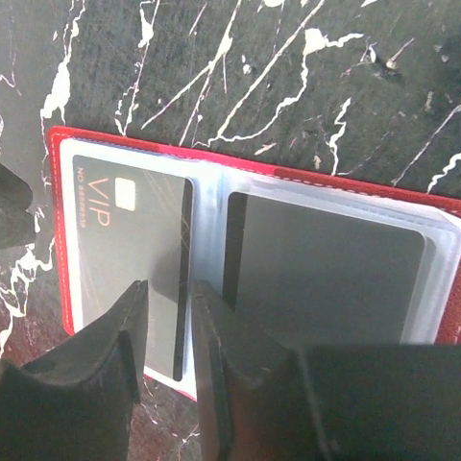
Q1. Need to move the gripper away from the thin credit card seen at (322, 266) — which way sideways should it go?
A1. left

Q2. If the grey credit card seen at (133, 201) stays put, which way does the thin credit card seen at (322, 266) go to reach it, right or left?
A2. left

